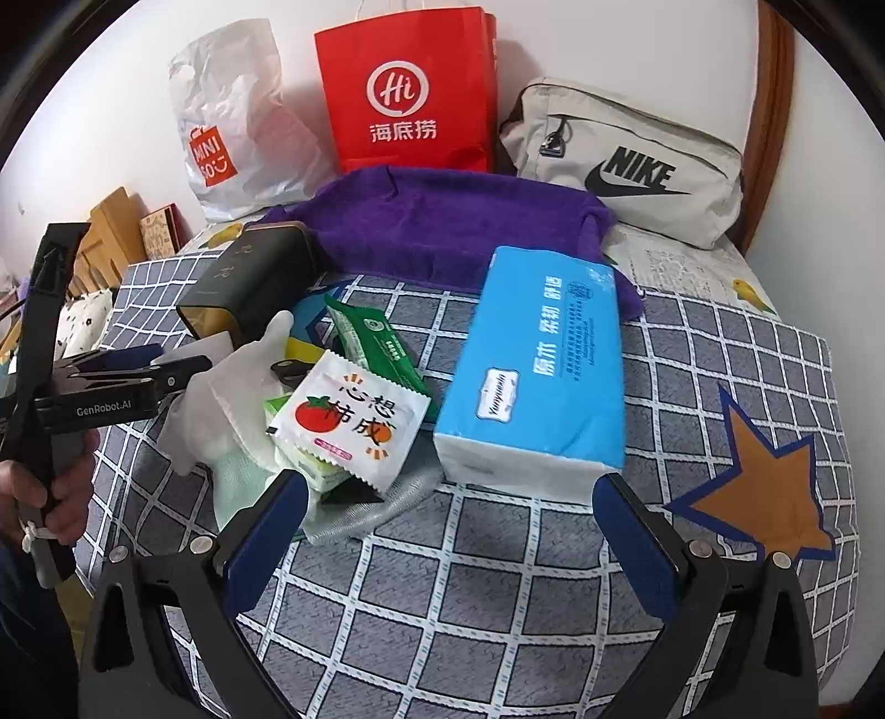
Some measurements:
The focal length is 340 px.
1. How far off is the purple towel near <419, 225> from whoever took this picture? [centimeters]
Maybe 35.3 cm.
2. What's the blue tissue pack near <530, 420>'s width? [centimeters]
8.3 cm or so.
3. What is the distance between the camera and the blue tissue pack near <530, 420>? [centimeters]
It's about 14.4 cm away.
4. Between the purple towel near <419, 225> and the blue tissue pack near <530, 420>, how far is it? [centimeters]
It's about 28.9 cm.
